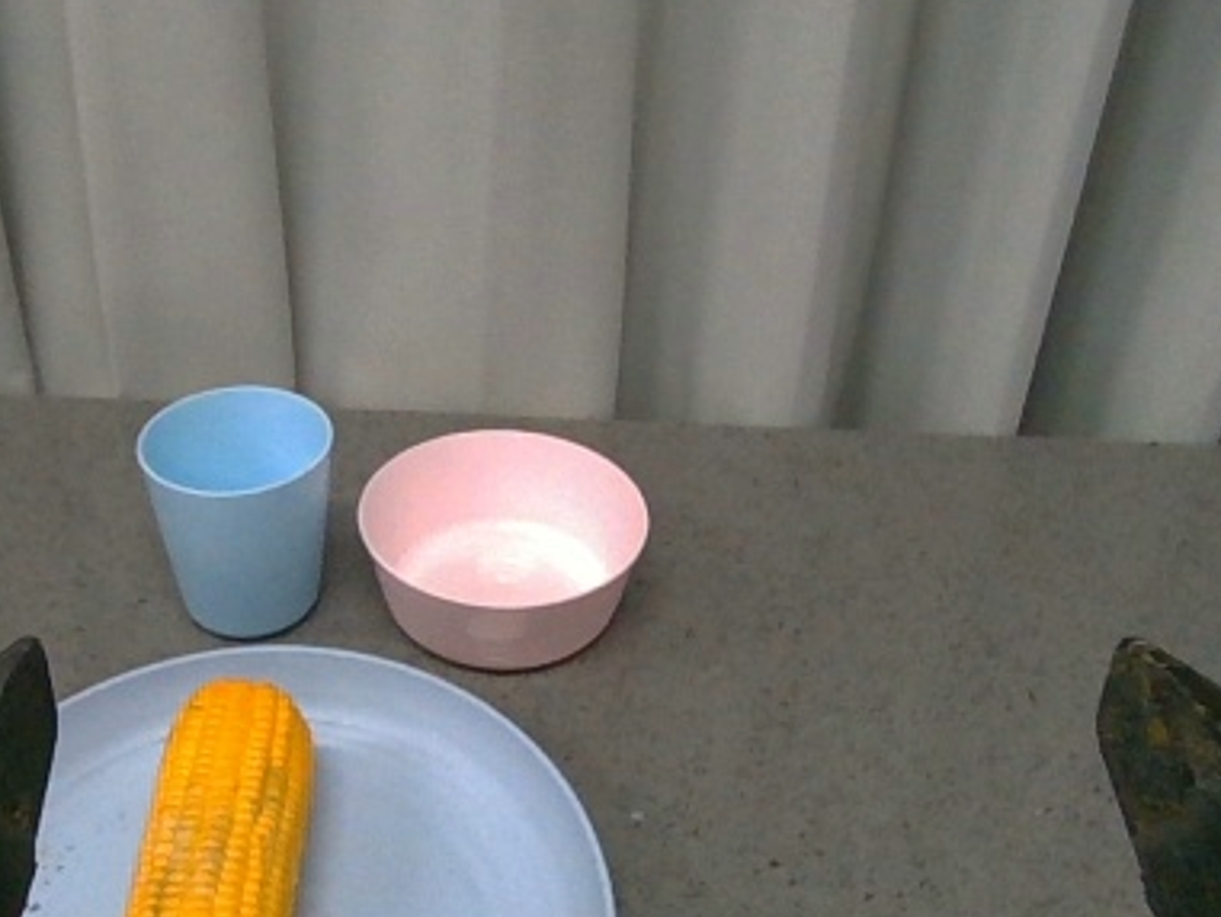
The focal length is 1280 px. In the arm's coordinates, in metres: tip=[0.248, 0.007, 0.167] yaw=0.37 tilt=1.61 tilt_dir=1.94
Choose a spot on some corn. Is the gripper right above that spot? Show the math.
Corn: pixel (206, 896)
Where the gripper would land: below the picture
Error right in the picture ≈ -0.082 m
Error up in the picture ≈ 0.176 m
Picture right, in the arm's axes = (cos(yaw), sin(yaw)) = (cos(0.37), sin(0.37)) = (0.932, 0.362)
Picture up, in the arm's axes = (-sin(yaw), cos(yaw)) = (-0.362, 0.932)
Move = error right × picture right + error up × picture up = -0.082 × (0.932, 0.362) + 0.176 × (-0.362, 0.932) = (-0.140, 0.134) m
New position = tip + move = (0.248, 0.007) + (-0.140, 0.134) = (0.108, 0.141) m
Distance to move = √((-0.140)² + 0.134²) = 0.194 m
Lined up (within 0.02 m)? 0.194 ≥ 0.02, so no
